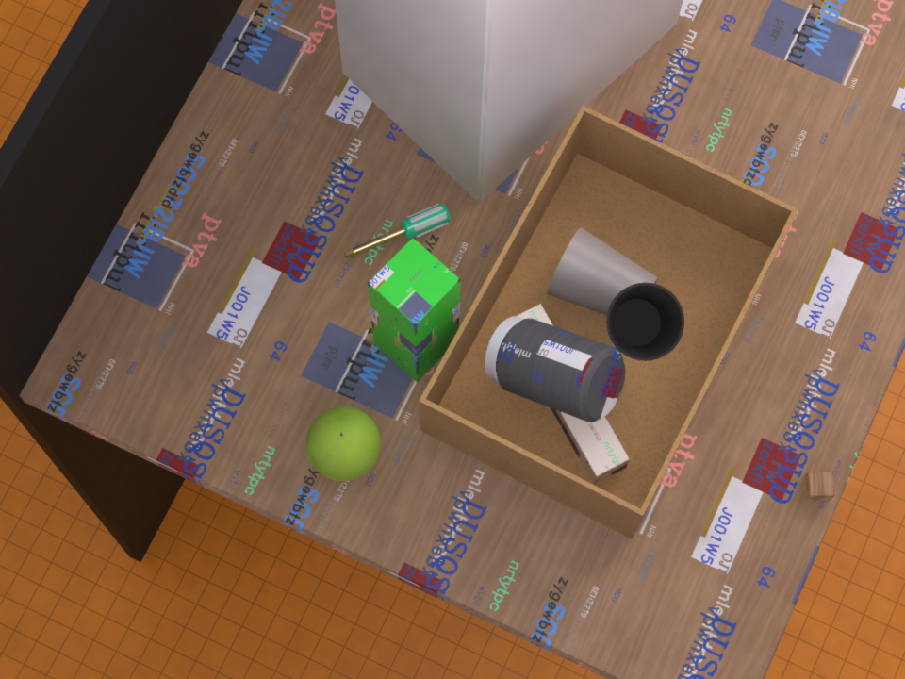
- the jar @ column 555, row 368 depth (metres): 1.97
- camera depth of the cup @ column 645, row 322 (metres): 2.06
- larger camera distance point column 458, row 678 or the block @ column 818, row 486: point column 458, row 678
- range to point column 495, row 125 (metres): 2.01
